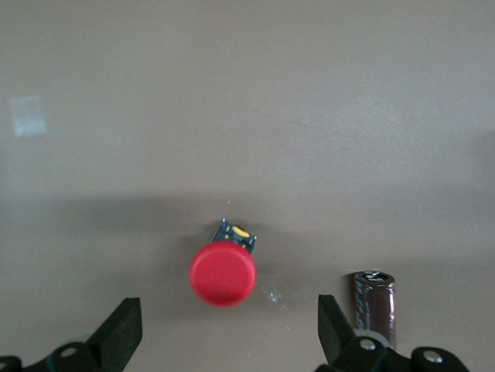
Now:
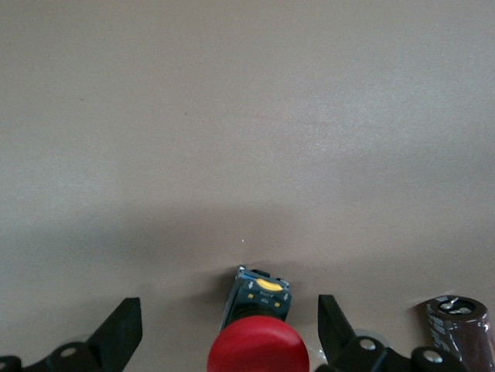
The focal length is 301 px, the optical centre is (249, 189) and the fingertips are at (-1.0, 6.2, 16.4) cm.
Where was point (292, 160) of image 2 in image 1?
[276, 149]
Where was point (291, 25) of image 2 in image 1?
[294, 46]
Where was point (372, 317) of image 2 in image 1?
[315, 276]
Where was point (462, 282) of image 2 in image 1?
[385, 263]
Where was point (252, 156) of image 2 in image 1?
[247, 140]
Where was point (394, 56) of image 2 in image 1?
[368, 84]
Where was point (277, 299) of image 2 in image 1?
[244, 242]
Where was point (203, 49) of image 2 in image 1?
[224, 52]
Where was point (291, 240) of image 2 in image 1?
[265, 208]
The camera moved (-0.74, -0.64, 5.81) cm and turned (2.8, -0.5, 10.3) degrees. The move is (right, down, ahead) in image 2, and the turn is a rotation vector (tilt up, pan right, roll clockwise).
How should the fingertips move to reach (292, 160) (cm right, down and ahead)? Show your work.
In image 1: (276, 149)
Lens distortion: small
Without the rotation = (276, 149) rotated by (-2.8, 0.5, -10.3) degrees = (272, 159)
Shift in x = 272 - 292 = -20 px
Pixels from centre = 272 - 249 = 23 px
Depth = (focal length × move right - pixels from centre × move ahead) / shift = (301 × (-0.74) - 23 × 5.81) / (-20) = (-222.74 - 133.63) / (-20) = -356.37 / (-20) = 17.8 cm
Right of the camera = (x - centre x) × depth / focal length = (292 - 249) × 17.8 / 301 = 2.5 cm
Down from the camera = (y - centre y) × depth / focal length = (160 - 189) × 17.8 / 301 = -1.7 cm
Offset = (right, down, depth) - fingertips = (2.5, -1.7, 17.8) - (-1.0, 6.2, 16.4) = (3.5, -7.9, 1.4) cm
Between the fingers? no
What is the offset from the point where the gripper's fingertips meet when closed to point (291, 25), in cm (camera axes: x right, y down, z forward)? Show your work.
In image 1: (294, 46)
Lens distortion: small
Without the rotation = (294, 46) rotated by (-2.8, 0.5, -10.3) degrees = (271, 58)
Shift in y = 58 - 25 = 33 px
Pixels from centre = 58 - 189 = -131 px
Depth = (focal length × move down - pixels from centre × move ahead) / shift = (301 × (-0.64) - (-131) × 5.81) / 33 = (-192.64 - (-761.11)) / 33 = 568.47 / 33 = 17.2 cm
Right of the camera = (x - centre x) × depth / focal length = (291 - 249) × 17.2 / 301 = 2.4 cm
Down from the camera = (y - centre y) × depth / focal length = (25 - 189) × 17.2 / 301 = -9.4 cm
Offset = (right, down, depth) - fingertips = (2.4, -9.4, 17.2) - (-1.0, 6.2, 16.4) = (3.4, -15.6, 0.8) cm
Between the fingers? no
